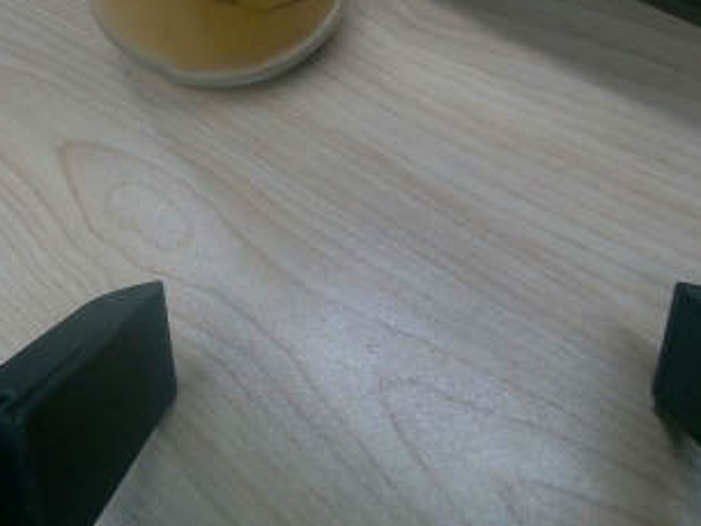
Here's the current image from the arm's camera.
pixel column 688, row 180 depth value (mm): 111
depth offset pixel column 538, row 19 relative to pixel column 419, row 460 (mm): 50
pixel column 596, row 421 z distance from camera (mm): 88
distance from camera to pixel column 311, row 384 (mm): 93
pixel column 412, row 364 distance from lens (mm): 94
